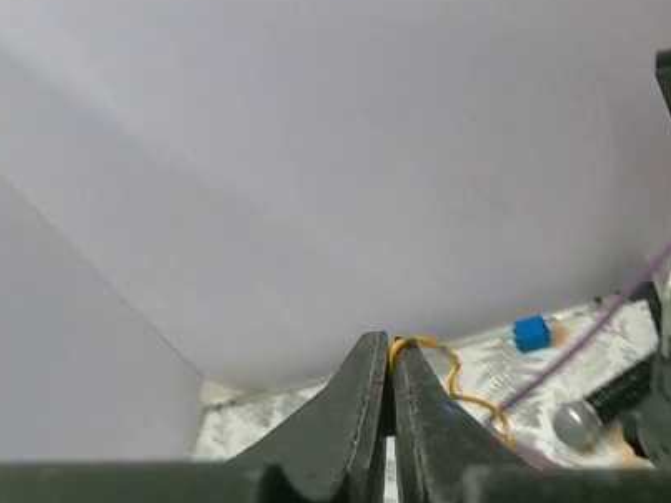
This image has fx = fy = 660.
Question: Quick sanity check: the spot at pixel (65, 215) more than 2000 mm out from the camera?
Answer: no

Question: how far away is the spot at pixel (39, 220) from the camera in this shot
No need to be exact. Use a full sentence.
Answer: The distance between the lens and the spot at pixel (39, 220) is 922 mm.

Question: What distance is there between the spot at pixel (518, 317) and the spot at pixel (551, 192)? No need to be exact. Use a full sentence.
Answer: The vector from the spot at pixel (518, 317) to the spot at pixel (551, 192) has a length of 219 mm.

